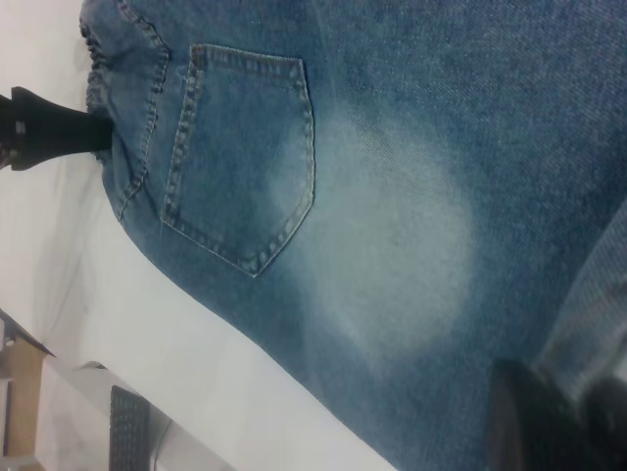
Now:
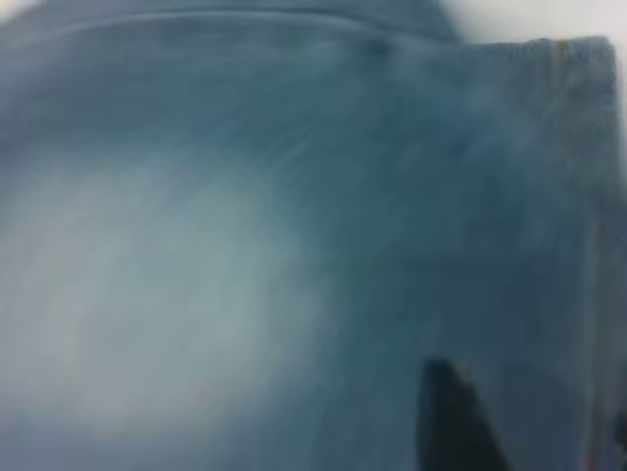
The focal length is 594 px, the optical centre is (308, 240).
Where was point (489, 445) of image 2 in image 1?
on the gripper
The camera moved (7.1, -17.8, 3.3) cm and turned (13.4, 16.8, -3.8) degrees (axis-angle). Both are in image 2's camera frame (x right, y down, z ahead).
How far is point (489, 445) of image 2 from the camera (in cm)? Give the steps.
Match in image 1: it moves with the camera, so can't triangulate
Depth by eye ~ 9.2 cm
